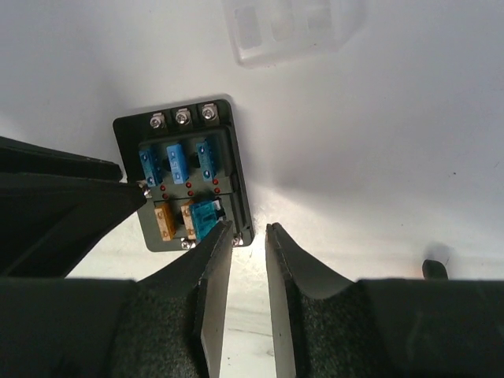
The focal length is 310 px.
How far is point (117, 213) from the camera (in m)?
0.16
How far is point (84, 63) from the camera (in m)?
0.17
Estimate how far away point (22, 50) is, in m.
0.18
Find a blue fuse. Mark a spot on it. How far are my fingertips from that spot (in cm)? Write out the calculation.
Where the fingertips would meet: pixel (242, 228), depth ≈ 14.9 cm
Blue fuse: pixel (174, 151), depth ≈ 14.8 cm
Ahead = object depth − fingertip depth = 14.8 − 14.9 = -0.1 cm
Right of the fingertips ≈ -3.2 cm
Down from the fingertips ≈ -3.7 cm
Distance = √(ahead² + right² + down²) = √((-0.1)² + (-3.2)² + (-3.7)²) = 4.9 cm
